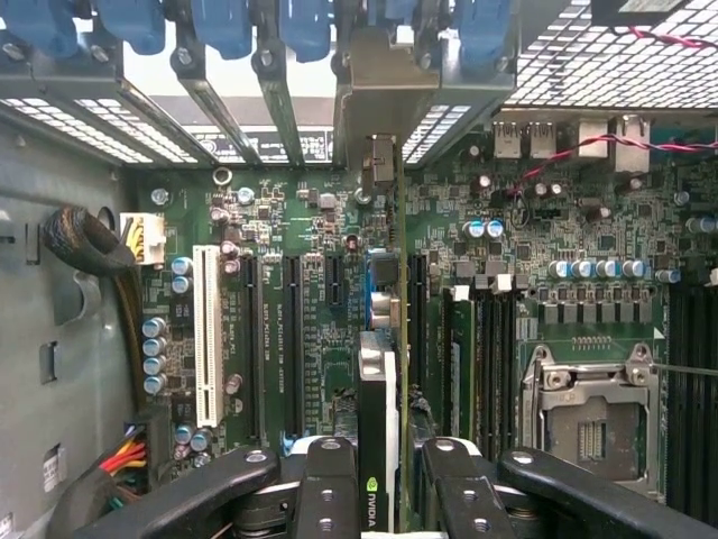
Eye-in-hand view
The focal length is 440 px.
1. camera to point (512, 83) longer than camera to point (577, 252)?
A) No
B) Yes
A
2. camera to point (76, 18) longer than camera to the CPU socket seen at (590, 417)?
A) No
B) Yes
A
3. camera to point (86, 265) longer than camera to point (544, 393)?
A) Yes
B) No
B
